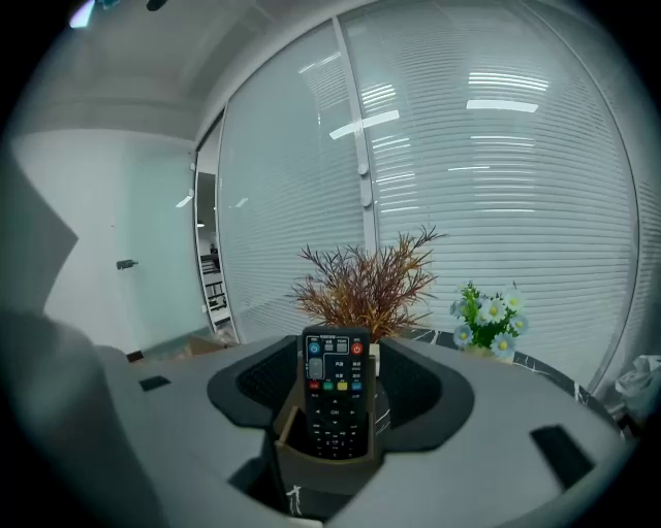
- i need the depth for the black remote control at 335,393
In cm, please.
- 9.8 cm
- depth from camera for point 215,254
In cm, please.
- 184.0 cm
- Distance of the black remote control at 335,393 relative to point 427,332, in cm?
- 39.9 cm
- What distance is there between point 215,254 and point 366,335, in cm?
- 239.6 cm
- Please report the distance between the lens and point 427,332. In cm, please.
- 38.1 cm
